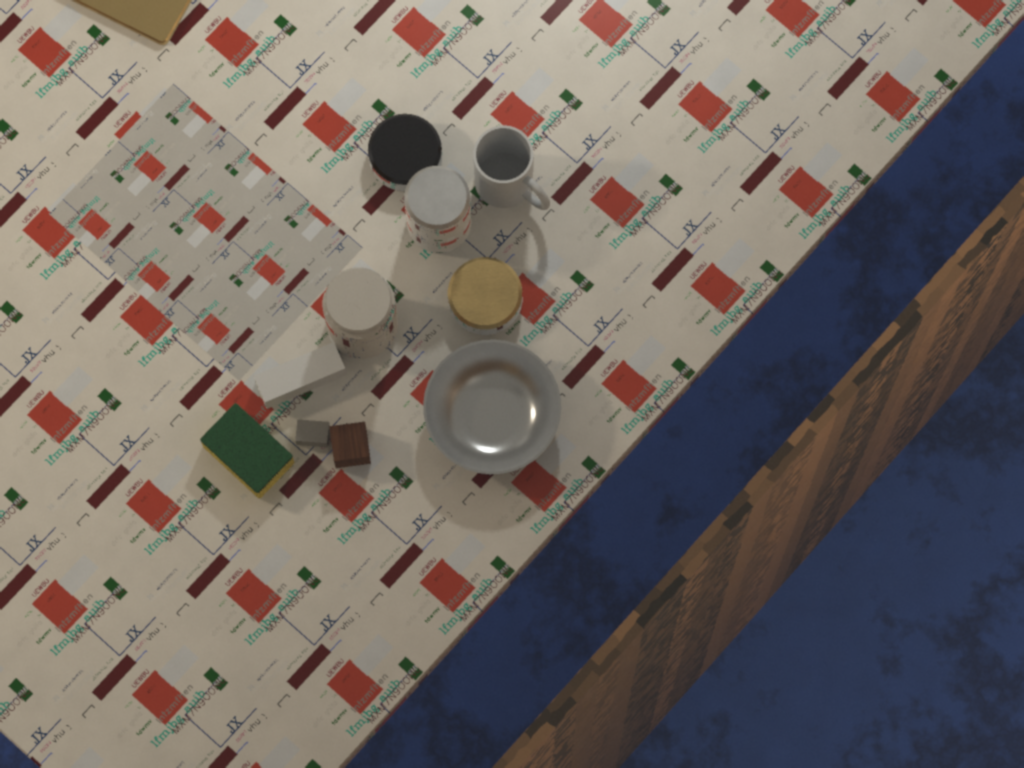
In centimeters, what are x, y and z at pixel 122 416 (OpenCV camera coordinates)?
(-44.3, 3.7, 416.2)

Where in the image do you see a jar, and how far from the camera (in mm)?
(360, 312), 4066 mm

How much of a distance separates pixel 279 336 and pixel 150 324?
5.84 inches

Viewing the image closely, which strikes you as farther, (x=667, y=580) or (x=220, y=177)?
(x=220, y=177)

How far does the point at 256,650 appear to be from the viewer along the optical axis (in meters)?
4.10

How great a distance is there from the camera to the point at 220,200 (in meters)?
4.22

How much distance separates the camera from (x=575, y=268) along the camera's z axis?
13.778 ft

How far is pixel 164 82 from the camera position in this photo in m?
4.25

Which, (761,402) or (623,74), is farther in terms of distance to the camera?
(761,402)

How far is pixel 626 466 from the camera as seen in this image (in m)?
4.96

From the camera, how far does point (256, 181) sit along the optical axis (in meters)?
4.22

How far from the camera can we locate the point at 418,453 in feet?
13.62

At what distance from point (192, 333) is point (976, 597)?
4.205ft

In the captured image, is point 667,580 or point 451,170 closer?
point 667,580

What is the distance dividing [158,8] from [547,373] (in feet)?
2.08

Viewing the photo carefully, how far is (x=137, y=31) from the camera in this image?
13.960 feet

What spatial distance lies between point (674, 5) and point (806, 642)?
1.03 meters

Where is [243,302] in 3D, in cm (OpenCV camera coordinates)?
(-30.7, -9.3, 419.1)
